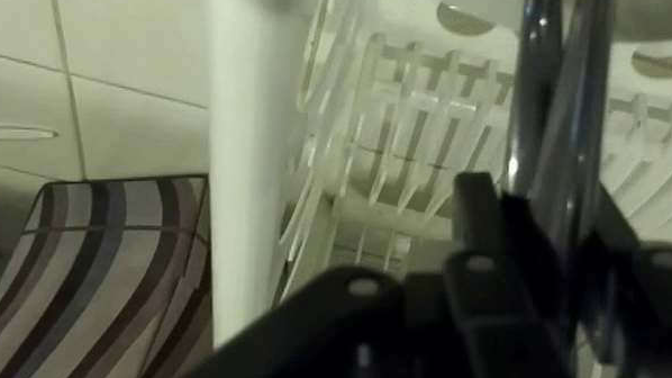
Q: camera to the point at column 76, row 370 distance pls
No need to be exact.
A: 42 cm
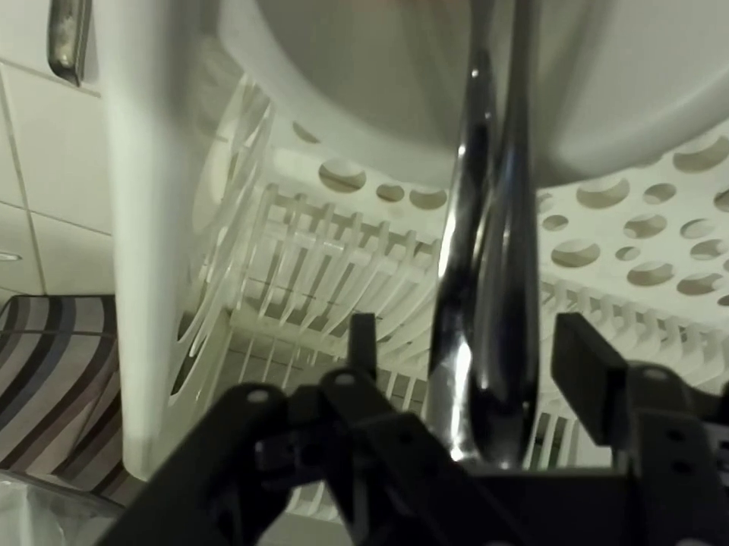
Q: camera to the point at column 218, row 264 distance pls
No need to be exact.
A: 33 cm
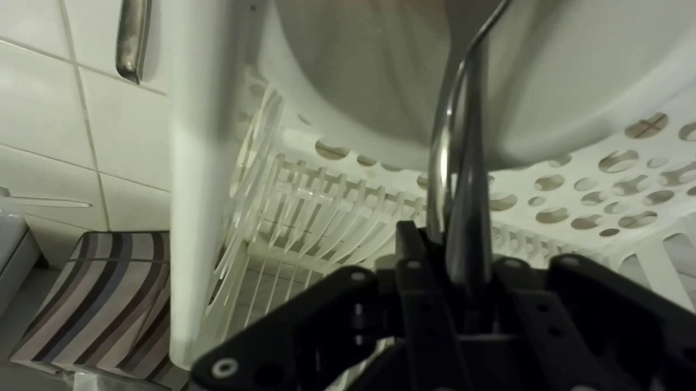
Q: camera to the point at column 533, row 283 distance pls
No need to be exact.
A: 11 cm
